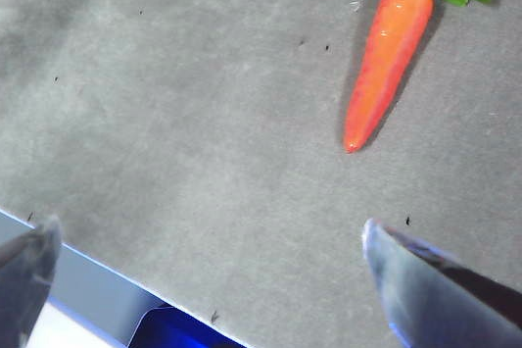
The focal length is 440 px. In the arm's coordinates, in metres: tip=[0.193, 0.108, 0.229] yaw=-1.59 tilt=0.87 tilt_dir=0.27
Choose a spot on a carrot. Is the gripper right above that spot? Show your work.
Carrot: pixel (405, 8)
Where the gripper would land: (309, 309)
Offset right in the image ≈ 0.097 m
Offset up in the image ≈ 0.211 m
Image right, in the arm's axes = (cos(yaw), sin(yaw)) = (cos(-1.59), sin(-1.59)) = (-0.019, -1.000)
Image up, in the arm's axes = (-sin(yaw), cos(yaw)) = (1.000, -0.019)
Move = offset right * image right + offset up * image up = 0.097 * (-0.019, -1.000) + 0.211 * (1.000, -0.019) = (0.209, -0.101) m
New position = tip + move = (0.193, 0.108) + (0.209, -0.101) = (0.402, 0.007) m
Length of the move = sqrt(0.209^2 + (-0.101)^2) = 0.232 m
Lined up (within 0.02 m)? 0.232 >= 0.02, so no
